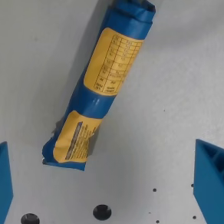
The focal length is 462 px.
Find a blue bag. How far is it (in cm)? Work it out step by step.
Pixel: (101, 81)
Edges: (82, 75), (117, 92)
Apparent size = √((117 − 82)² + (92 − 75)²) = 39 px
Actual size ≈ 3.1 cm
Depth = focal length × actual size ÷ apparent size = 462 × 3.1 ÷ 39 = 36.7 cm
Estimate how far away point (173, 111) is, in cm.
40.8
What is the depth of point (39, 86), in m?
0.39
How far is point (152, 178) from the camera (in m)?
0.44
